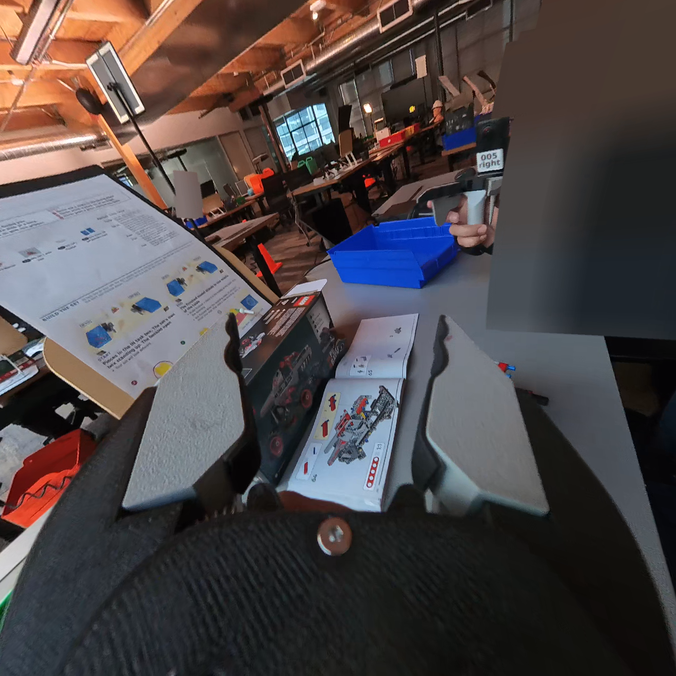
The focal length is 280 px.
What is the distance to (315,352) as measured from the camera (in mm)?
460

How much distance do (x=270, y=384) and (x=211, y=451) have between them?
30.5 centimetres

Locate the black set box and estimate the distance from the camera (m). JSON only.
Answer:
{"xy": [292, 365], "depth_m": 0.407}

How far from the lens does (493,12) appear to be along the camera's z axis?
495.7 cm

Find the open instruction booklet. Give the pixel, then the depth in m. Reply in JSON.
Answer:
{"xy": [351, 435], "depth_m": 0.395}

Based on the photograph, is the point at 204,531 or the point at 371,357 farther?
the point at 371,357

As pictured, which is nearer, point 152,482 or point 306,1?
point 152,482

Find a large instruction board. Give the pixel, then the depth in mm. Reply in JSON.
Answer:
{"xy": [110, 270], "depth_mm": 426}

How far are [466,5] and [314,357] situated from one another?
7.638 m

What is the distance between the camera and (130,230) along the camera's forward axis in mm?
483

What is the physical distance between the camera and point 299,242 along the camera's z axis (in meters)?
4.412

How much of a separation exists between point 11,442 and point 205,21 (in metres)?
5.241

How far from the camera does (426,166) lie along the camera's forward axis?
500.0 cm

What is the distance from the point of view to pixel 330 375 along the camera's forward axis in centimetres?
50.3

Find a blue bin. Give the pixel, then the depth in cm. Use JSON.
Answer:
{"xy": [395, 252], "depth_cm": 63.7}

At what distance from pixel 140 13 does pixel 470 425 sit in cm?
627.1

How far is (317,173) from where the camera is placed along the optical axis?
13.944ft

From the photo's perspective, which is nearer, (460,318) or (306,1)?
(460,318)

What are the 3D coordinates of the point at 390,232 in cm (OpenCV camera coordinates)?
(16.1, -32.1, 86.6)

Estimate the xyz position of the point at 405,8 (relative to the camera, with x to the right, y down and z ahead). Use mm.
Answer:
(1135, -5515, 4748)

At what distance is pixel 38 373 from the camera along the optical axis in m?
1.179
